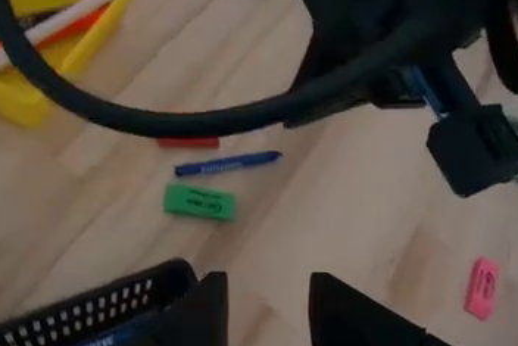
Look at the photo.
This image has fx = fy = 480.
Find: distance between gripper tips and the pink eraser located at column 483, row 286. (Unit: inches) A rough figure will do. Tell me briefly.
Close to 14 in.
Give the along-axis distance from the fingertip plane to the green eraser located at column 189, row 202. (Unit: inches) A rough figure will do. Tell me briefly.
About 9 in, forward only.
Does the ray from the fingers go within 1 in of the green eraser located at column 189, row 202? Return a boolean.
false
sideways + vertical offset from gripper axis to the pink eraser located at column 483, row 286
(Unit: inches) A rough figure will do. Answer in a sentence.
To center the pink eraser located at column 483, row 286 on the tool axis, the gripper moves 8 in to the right and 5 in down.
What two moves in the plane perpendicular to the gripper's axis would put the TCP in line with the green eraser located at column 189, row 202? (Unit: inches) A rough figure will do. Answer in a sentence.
Shift 2 in to the left and 2 in down.
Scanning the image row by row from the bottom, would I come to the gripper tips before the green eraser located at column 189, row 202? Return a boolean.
True.
